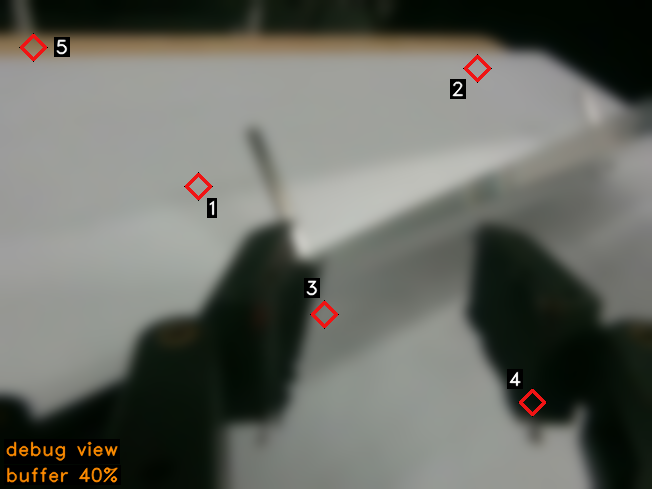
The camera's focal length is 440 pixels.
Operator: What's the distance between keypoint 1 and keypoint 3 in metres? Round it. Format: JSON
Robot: {"result_m": 0.10}
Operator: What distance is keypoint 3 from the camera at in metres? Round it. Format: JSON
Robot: {"result_m": 0.20}
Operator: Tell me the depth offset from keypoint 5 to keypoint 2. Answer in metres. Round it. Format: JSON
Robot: {"result_m": 0.17}
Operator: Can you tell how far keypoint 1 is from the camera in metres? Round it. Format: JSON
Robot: {"result_m": 0.23}
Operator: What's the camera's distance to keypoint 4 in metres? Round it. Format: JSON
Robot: {"result_m": 0.08}
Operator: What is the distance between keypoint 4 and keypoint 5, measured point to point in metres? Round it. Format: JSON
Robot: {"result_m": 0.37}
